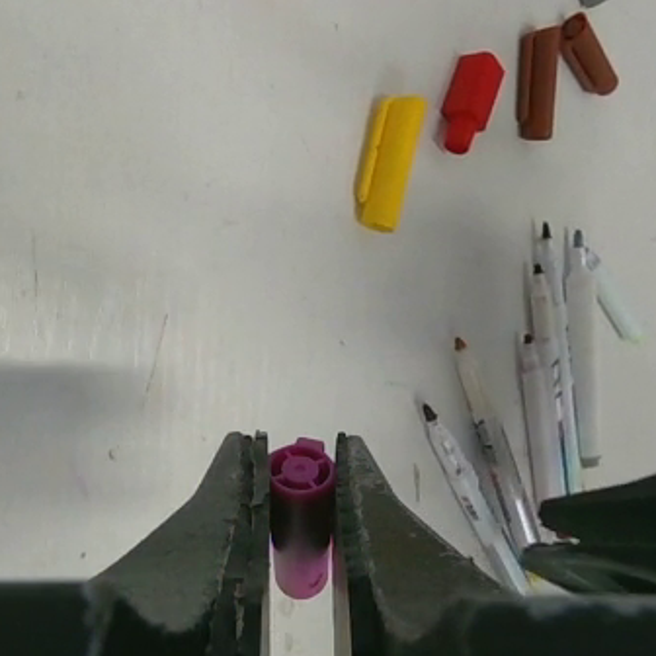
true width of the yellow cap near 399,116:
0.6 inches.
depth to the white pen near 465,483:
11.5 inches.
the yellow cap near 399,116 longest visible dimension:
1.6 inches.
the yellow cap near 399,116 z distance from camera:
9.0 inches.
